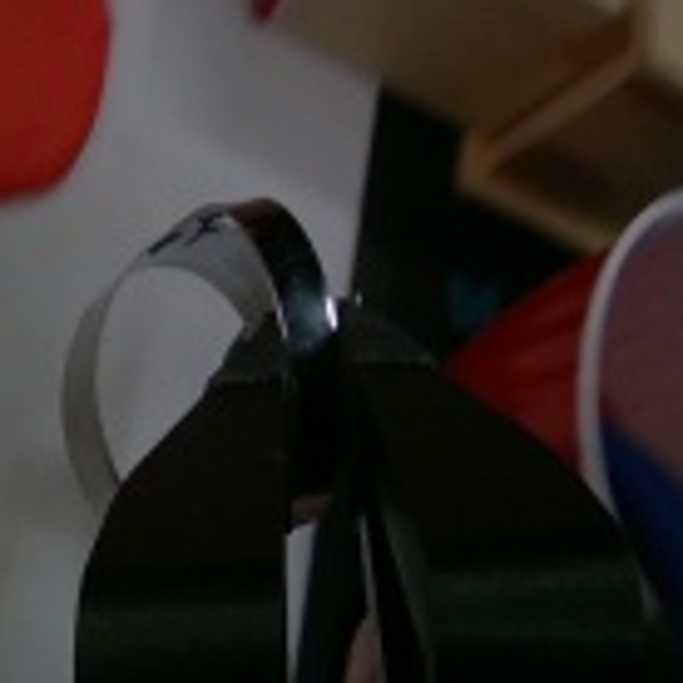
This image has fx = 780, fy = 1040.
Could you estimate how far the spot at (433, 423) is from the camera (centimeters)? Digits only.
10.0
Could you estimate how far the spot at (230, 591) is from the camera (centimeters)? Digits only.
7.3
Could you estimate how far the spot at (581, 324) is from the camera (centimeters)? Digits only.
21.6
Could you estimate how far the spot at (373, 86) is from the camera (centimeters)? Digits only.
32.0
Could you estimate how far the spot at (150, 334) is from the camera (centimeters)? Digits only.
26.6
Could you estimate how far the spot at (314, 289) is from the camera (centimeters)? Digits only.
12.3
